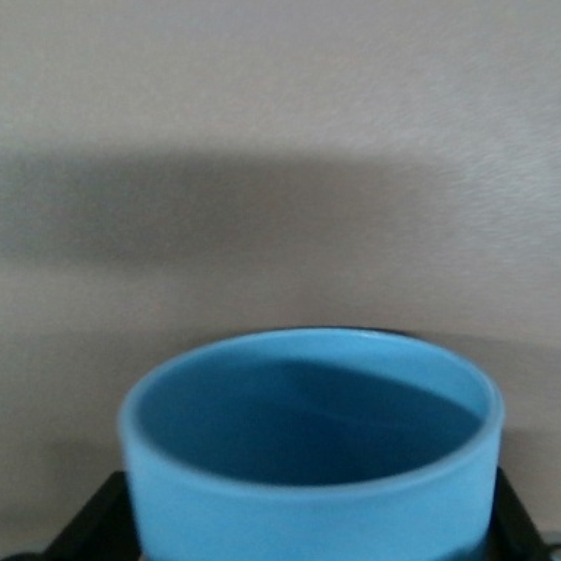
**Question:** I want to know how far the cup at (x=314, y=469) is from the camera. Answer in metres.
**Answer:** ~0.159 m.

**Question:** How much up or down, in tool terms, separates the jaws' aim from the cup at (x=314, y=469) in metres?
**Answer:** Up by 0.005 m.

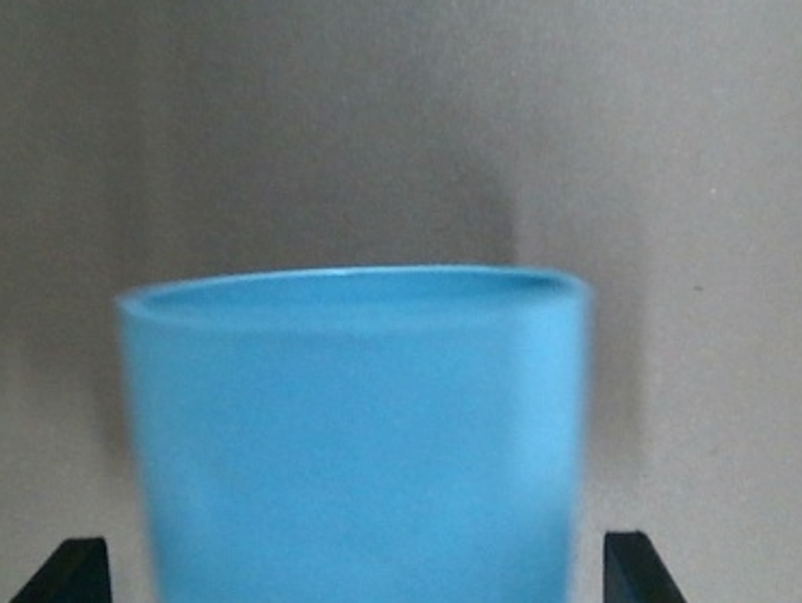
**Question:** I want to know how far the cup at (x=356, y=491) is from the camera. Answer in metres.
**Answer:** ~0.138 m.

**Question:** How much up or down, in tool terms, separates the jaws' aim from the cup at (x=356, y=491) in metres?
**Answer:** Up by 0.024 m.

